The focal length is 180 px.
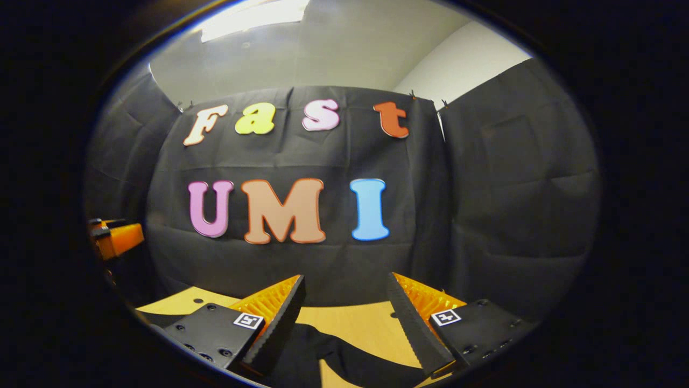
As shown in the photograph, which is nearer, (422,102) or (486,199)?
(486,199)

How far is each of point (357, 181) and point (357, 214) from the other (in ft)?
0.528

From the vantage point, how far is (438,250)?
0.773 m

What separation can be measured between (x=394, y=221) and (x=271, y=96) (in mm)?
1027

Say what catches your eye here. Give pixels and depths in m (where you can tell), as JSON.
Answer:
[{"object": "dark sleeve", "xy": [355, 366]}, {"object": "bench", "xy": [355, 324], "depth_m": 0.528}]

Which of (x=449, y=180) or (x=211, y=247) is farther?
(x=449, y=180)

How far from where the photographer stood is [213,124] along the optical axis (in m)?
0.691

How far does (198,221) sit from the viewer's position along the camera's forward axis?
26.05 inches

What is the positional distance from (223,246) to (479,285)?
4.076 ft

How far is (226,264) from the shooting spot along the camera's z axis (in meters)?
0.661

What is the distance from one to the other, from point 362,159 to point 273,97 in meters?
0.675

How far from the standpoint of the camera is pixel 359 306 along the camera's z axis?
68.0cm

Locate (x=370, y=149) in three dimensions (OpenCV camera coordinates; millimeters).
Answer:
(141, -328, 783)

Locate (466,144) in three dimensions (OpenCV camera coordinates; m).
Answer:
(0.705, -0.424, 0.747)

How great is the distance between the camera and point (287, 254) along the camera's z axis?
701mm

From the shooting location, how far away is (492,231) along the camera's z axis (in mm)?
583

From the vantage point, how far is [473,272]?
2.089ft
